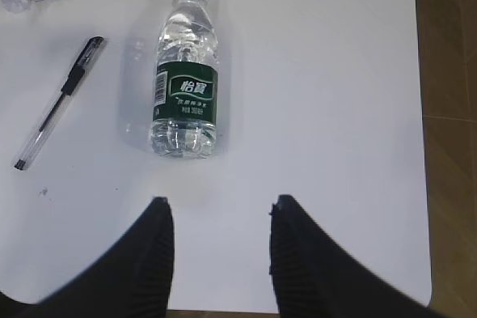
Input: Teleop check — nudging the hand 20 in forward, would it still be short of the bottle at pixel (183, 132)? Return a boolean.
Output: false
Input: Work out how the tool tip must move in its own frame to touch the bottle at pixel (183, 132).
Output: 1.2 in left; 3.1 in down; 8.6 in forward
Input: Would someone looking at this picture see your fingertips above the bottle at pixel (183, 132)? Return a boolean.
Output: false
